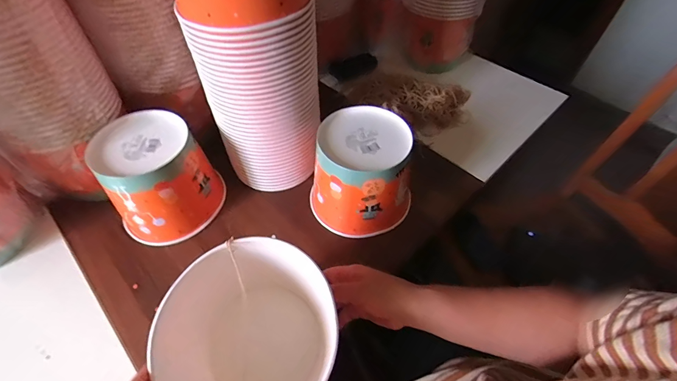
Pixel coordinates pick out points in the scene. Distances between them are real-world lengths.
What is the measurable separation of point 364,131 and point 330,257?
0.20 metres

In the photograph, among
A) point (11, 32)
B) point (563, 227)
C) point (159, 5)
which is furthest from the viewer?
point (563, 227)

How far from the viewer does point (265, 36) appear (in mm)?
379

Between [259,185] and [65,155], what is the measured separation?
0.884 feet

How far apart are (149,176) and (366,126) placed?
0.30 meters

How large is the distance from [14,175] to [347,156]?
0.44 meters

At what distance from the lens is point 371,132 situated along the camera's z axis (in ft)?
1.59

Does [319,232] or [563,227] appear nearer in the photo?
[319,232]

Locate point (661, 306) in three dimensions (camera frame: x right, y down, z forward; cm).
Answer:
(27.0, 9.7, 28.4)

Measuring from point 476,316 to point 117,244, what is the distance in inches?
19.97

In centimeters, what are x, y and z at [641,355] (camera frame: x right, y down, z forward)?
(23.3, 12.7, 26.1)

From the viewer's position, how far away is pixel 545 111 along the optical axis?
79.8 cm

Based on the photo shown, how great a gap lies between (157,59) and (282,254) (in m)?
0.36

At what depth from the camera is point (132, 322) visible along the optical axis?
44.5 cm

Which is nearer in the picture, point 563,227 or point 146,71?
point 146,71

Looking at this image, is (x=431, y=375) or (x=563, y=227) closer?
(x=431, y=375)

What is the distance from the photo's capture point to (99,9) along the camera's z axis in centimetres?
43.5

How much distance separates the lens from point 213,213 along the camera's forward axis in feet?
1.79

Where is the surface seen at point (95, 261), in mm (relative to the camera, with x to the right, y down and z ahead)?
(-352, 103, 493)

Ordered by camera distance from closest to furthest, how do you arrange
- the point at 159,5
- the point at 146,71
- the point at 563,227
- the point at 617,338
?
1. the point at 617,338
2. the point at 159,5
3. the point at 146,71
4. the point at 563,227

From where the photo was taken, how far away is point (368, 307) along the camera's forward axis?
37.4 cm

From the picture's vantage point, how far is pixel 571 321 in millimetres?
363

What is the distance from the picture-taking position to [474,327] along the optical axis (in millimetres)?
375
